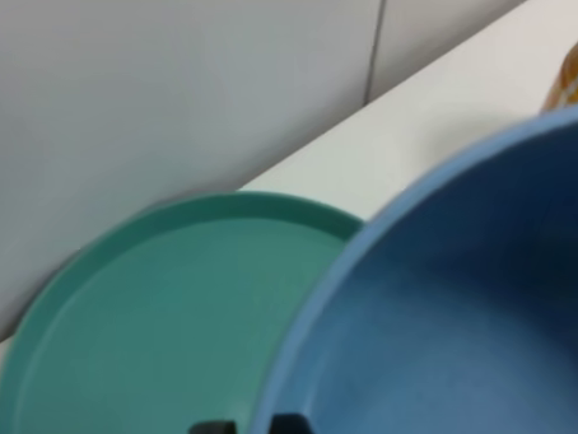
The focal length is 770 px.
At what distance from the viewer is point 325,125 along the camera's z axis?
0.491 m

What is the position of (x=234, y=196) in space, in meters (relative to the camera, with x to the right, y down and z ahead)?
(-0.028, -0.011, 0.402)

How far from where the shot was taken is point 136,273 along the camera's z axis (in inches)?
15.35

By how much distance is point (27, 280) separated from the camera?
1.291ft

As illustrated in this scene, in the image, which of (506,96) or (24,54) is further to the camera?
(506,96)

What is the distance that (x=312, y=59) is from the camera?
432 mm

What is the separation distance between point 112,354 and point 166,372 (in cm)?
2.7

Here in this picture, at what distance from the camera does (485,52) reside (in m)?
0.506

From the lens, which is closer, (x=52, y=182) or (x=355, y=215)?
(x=52, y=182)

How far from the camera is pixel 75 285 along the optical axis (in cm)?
38.0

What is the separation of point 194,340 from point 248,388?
0.036m

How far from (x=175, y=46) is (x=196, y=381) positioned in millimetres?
154

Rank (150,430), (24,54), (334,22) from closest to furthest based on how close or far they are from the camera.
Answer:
1. (24,54)
2. (150,430)
3. (334,22)

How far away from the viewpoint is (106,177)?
380 millimetres

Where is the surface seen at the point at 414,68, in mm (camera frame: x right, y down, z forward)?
(82, -98, 523)

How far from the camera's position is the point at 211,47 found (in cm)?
36.5

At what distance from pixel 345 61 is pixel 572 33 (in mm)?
161
